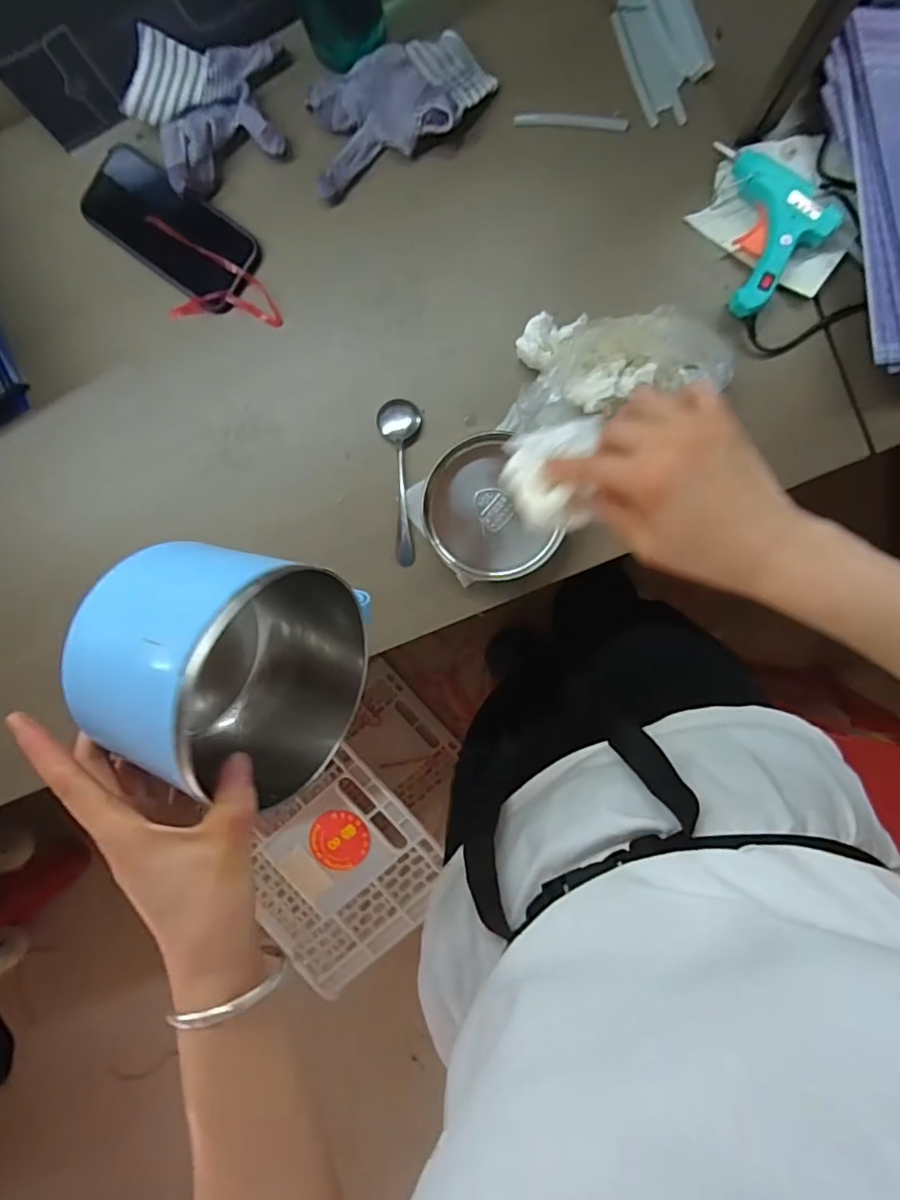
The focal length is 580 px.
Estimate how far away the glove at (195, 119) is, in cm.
51.9
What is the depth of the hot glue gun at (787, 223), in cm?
50.0
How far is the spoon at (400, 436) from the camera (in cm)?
55.5
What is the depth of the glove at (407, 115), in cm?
51.6
